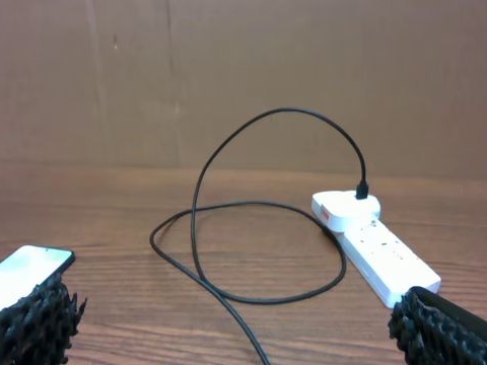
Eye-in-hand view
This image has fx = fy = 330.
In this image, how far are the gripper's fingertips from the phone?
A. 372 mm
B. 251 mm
A.
